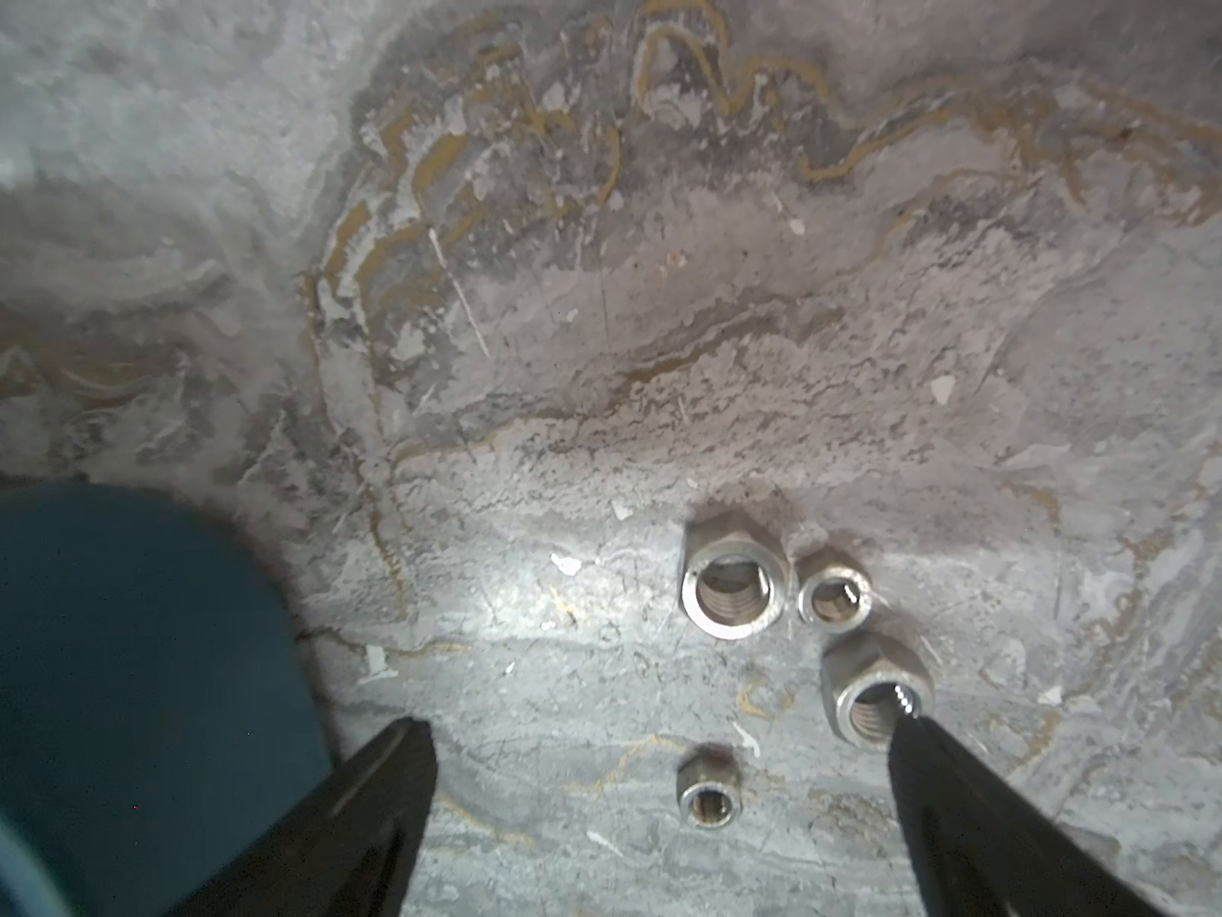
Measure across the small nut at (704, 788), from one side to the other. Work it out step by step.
Real span: about 1.7 cm
Edge pixels: (677, 790), (740, 787)
Apparent span = sqrt((740 - 677)^2 + (790 - 787)^2) = 63 px
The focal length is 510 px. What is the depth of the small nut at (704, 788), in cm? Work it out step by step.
Distance = focal length * real span / apparent span = 510 * 1.7 / 63 = 13.8 cm
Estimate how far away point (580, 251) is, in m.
0.11
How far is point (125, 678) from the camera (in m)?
0.09
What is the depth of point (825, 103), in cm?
9.8
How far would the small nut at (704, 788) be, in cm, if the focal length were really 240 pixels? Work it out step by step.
Distance = focal length * real span / apparent span = 240 * 1.7 / 63 = 6.5 cm
